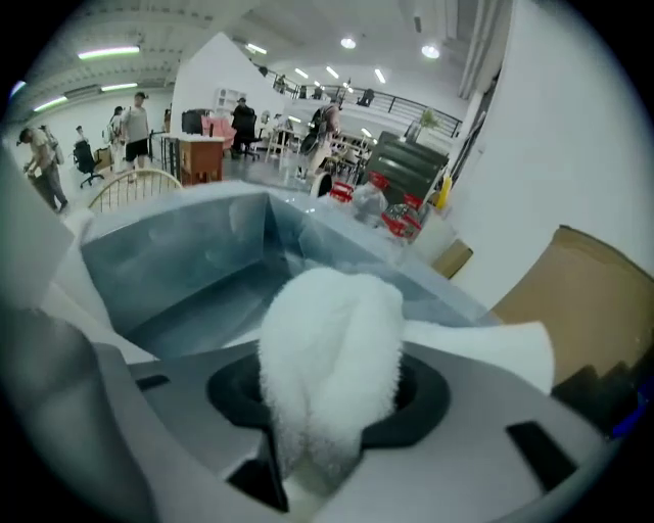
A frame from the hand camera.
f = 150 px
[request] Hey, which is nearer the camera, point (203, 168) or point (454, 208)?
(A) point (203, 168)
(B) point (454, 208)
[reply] (B) point (454, 208)
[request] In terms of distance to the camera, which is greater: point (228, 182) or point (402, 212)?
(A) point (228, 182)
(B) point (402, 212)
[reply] (B) point (402, 212)
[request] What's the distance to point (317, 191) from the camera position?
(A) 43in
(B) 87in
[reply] (A) 43in
